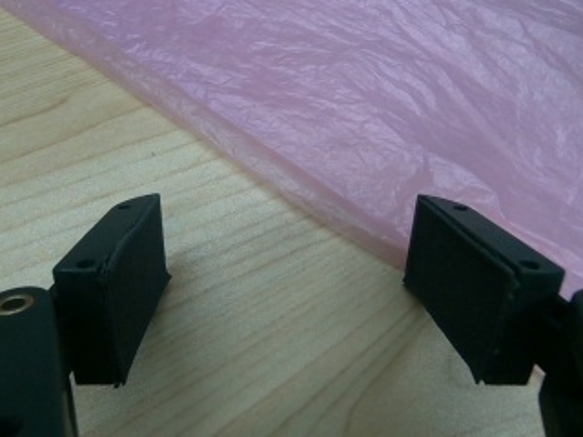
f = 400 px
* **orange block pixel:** no orange block in this image
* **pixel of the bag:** (x=379, y=101)
